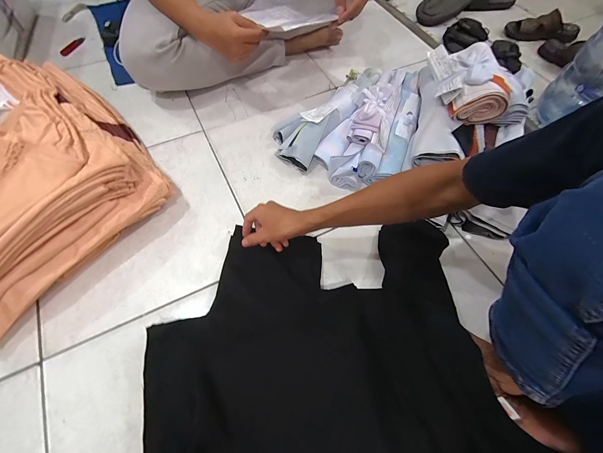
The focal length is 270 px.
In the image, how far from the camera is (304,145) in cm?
62.0

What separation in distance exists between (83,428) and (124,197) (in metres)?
0.370

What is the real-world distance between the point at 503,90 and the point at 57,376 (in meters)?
0.921

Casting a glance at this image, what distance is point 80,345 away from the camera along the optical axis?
462mm

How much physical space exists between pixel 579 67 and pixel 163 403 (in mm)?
1280

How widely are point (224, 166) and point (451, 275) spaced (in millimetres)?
558

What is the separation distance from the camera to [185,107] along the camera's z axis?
759mm

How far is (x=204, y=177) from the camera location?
636 mm

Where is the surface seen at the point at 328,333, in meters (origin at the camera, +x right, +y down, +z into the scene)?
(0.048, 0.189, 0.477)

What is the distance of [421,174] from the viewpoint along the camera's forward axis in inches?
15.07

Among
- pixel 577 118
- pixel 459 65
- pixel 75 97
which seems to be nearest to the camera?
pixel 577 118

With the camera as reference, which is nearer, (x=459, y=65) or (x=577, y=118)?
(x=577, y=118)

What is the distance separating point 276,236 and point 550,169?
361 mm

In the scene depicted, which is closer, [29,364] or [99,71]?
[29,364]

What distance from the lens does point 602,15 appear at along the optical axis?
1.087 metres

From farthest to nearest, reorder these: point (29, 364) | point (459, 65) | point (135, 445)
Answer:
1. point (459, 65)
2. point (29, 364)
3. point (135, 445)

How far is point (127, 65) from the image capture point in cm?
65.1

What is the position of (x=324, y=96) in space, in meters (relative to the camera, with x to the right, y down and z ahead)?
(0.067, -0.376, 0.778)

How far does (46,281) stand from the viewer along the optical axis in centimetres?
46.3

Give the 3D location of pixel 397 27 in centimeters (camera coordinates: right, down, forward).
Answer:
(36.6, -75.8, 102.8)

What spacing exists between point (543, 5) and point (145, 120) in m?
1.695

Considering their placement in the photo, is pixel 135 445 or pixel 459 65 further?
pixel 459 65

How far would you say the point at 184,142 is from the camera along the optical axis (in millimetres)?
685
